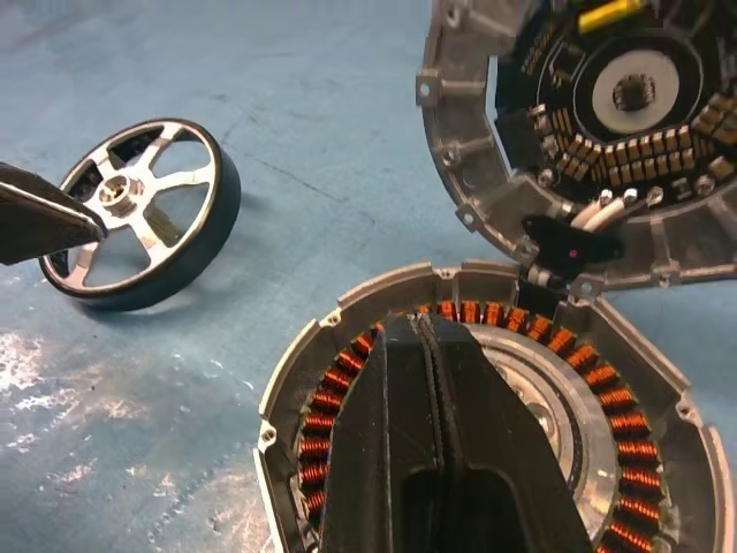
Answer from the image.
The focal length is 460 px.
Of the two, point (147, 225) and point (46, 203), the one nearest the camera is point (46, 203).
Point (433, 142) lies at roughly 11.8 cm from the camera.
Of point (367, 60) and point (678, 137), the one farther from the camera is point (367, 60).
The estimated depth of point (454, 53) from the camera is 10.5 cm.
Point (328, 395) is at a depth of 11.5 cm.
